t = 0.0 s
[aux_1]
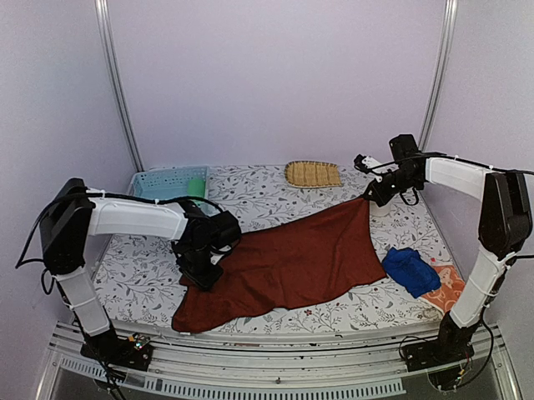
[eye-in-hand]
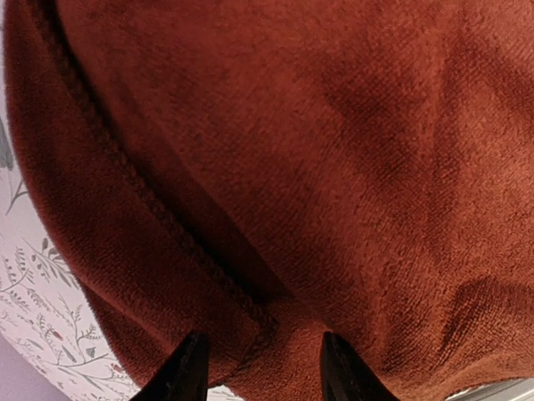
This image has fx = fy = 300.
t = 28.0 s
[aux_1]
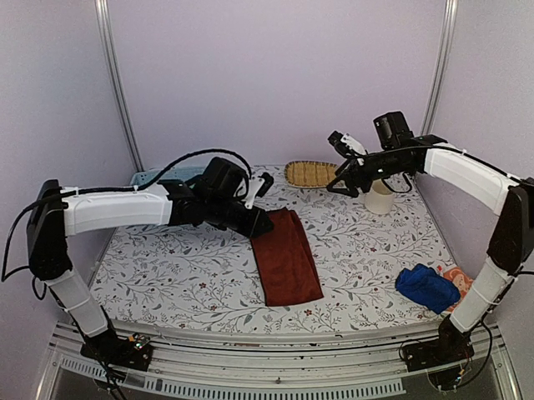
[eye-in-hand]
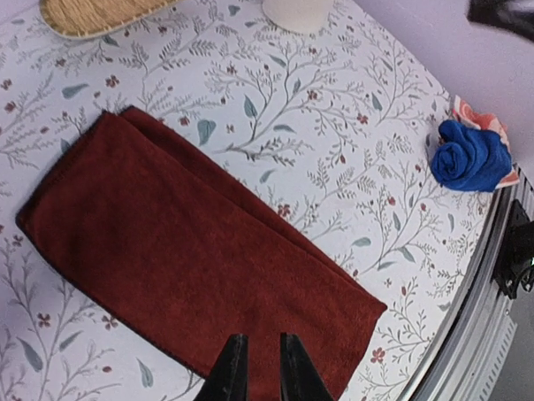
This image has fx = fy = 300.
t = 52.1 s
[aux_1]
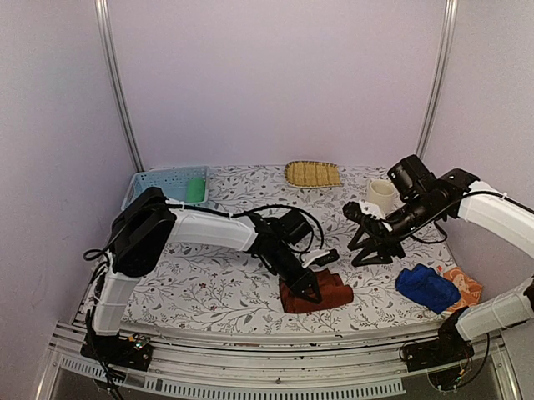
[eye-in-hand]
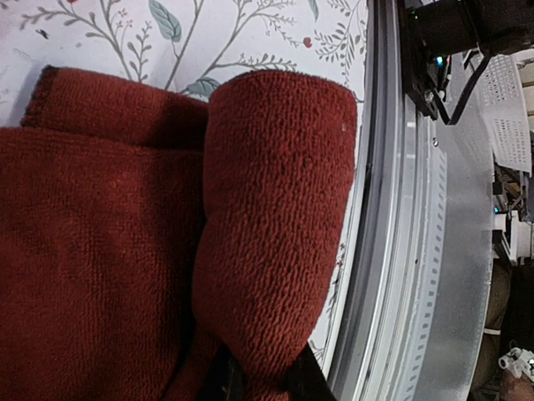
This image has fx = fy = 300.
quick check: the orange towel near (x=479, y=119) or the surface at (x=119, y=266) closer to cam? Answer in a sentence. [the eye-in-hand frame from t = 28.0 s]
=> The surface at (x=119, y=266) is closest.
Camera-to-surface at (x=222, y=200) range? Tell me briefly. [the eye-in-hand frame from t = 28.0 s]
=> Roughly 10.6 in.
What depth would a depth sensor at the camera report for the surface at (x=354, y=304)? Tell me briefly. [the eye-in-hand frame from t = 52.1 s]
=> Looks like 8.0 in.
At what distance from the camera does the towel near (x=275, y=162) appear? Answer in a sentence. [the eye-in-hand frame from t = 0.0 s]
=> The camera is 3.2 in from the towel near (x=275, y=162).
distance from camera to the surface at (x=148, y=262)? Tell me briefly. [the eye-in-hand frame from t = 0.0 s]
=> About 3.7 in from the camera.
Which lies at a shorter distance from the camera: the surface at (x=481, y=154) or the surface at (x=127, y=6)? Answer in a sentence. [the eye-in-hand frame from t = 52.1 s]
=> The nearer one is the surface at (x=127, y=6).
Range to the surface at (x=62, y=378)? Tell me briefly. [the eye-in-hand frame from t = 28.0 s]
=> About 7.2 in.
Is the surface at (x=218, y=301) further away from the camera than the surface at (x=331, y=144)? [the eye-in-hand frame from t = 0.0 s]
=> yep
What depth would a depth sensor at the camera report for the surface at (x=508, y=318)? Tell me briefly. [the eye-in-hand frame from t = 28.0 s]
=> Approximately 13.7 in.
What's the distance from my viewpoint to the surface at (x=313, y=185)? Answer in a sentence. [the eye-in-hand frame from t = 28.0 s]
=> The camera is 12.5 in from the surface at (x=313, y=185).
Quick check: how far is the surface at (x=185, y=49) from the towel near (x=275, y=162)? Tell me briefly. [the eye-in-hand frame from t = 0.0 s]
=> Roughly 1.5 in in a straight line.
